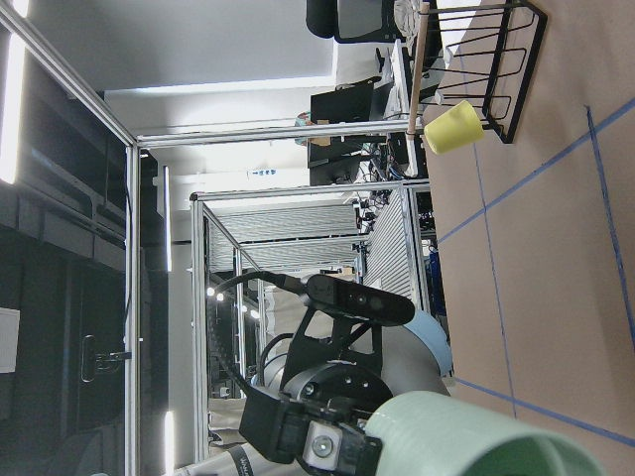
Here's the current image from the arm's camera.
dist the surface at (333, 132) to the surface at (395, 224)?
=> 86 centimetres
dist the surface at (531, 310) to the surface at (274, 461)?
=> 73 centimetres
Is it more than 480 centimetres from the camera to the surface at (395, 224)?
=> No
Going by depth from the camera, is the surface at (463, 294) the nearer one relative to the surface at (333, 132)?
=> Yes
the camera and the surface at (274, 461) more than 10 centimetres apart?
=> Yes
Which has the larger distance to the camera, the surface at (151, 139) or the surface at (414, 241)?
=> The surface at (414, 241)
